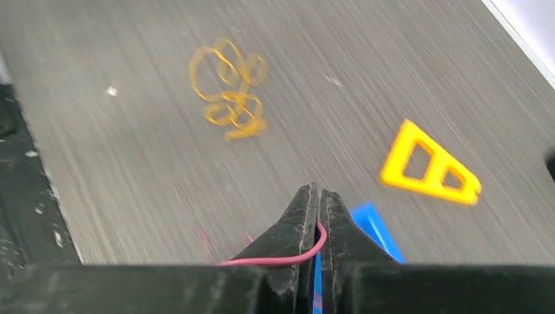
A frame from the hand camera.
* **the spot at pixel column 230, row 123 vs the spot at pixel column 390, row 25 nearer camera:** The spot at pixel column 230, row 123
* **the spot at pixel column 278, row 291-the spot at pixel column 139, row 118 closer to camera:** The spot at pixel column 278, row 291
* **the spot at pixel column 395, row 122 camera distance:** 57 cm
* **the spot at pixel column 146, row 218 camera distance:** 49 cm
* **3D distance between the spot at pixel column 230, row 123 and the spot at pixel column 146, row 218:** 15 cm
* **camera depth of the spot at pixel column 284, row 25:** 62 cm
